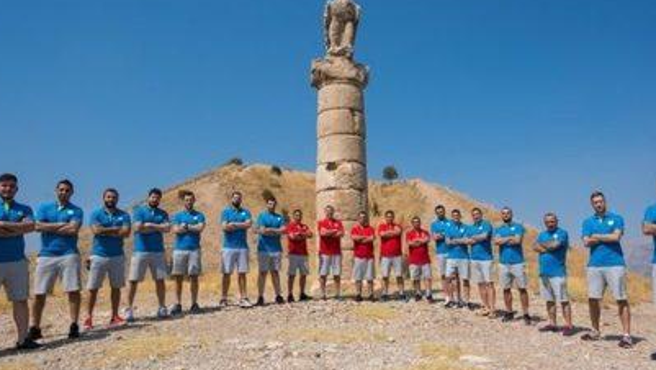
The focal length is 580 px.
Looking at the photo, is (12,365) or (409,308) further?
(409,308)

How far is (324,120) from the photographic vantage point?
1637cm

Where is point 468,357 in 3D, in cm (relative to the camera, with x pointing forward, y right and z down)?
(741, 181, 221)

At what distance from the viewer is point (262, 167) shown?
53.1m

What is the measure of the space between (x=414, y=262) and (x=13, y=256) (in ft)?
26.3

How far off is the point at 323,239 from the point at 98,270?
464 centimetres

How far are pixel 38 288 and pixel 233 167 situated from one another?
1739 inches

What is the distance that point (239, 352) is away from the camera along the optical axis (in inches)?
308

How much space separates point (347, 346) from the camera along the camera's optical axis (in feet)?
27.3

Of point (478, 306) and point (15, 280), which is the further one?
point (478, 306)

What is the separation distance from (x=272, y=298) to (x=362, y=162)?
440 centimetres

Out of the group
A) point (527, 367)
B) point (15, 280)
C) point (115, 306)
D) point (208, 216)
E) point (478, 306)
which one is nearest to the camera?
point (527, 367)

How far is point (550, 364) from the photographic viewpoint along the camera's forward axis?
7273 millimetres

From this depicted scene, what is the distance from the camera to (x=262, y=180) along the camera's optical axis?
167 ft

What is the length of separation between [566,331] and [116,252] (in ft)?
25.8

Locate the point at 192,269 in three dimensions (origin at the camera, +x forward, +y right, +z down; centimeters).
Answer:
(1172, -265, 165)

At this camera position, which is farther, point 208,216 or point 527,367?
point 208,216

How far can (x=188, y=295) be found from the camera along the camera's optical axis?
1642cm

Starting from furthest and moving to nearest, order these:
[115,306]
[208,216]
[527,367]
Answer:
[208,216] → [115,306] → [527,367]

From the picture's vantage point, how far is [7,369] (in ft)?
24.0

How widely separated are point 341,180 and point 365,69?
331 cm

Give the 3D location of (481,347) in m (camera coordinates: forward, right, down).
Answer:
(8.38, 2.24, 2.36)

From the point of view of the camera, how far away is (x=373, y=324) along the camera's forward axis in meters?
10.4
